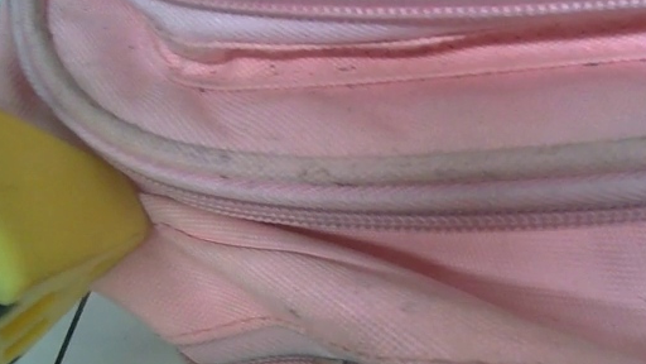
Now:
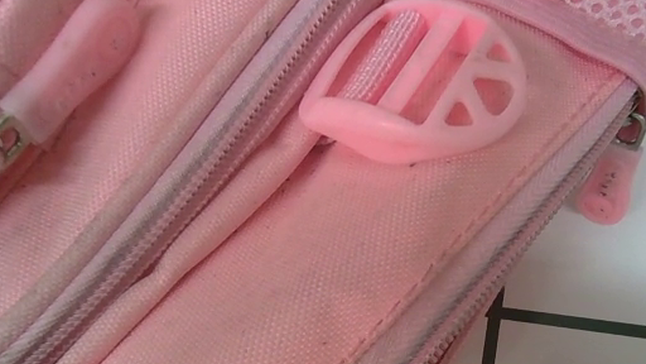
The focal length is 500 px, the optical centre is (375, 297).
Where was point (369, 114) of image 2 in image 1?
out of view
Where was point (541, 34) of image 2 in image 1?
out of view
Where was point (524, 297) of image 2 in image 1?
out of view
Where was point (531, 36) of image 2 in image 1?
out of view
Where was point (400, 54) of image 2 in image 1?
out of view
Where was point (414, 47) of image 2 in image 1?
out of view
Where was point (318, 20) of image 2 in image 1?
out of view
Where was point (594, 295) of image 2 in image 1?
out of view
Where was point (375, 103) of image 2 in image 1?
out of view
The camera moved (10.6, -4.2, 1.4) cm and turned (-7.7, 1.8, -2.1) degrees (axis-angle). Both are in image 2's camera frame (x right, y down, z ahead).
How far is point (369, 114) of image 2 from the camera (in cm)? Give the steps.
Match in image 1: out of view, so can't triangulate
Depth: about 9.1 cm
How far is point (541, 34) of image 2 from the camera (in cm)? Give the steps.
Match in image 1: out of view, so can't triangulate
Depth: about 10.3 cm
